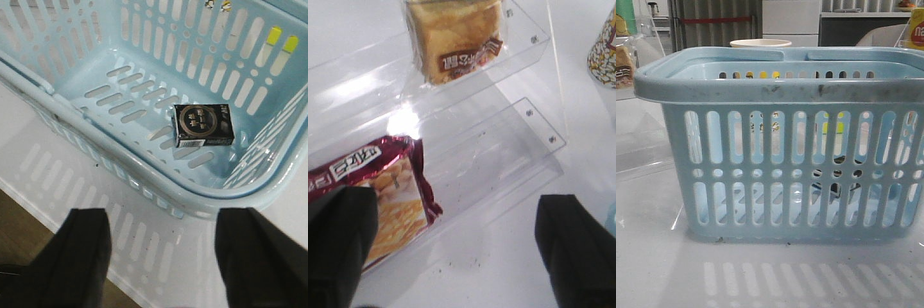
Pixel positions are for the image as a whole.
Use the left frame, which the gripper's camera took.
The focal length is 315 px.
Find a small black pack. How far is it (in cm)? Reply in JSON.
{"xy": [203, 125], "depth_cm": 40.0}
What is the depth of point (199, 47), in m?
0.388
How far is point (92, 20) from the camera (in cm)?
42.2
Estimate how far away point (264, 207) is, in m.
0.204
